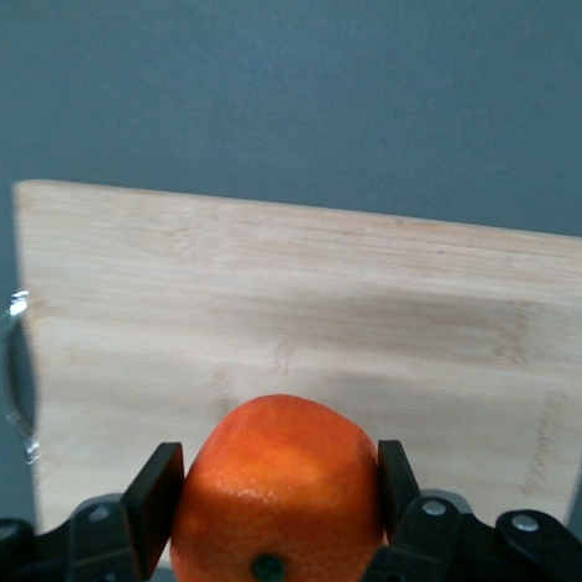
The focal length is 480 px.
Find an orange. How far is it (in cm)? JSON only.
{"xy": [278, 515], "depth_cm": 12.4}
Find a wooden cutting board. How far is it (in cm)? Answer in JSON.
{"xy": [462, 340], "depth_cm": 26.0}
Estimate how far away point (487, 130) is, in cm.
24.4
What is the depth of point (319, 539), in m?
0.12
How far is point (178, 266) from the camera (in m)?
0.26
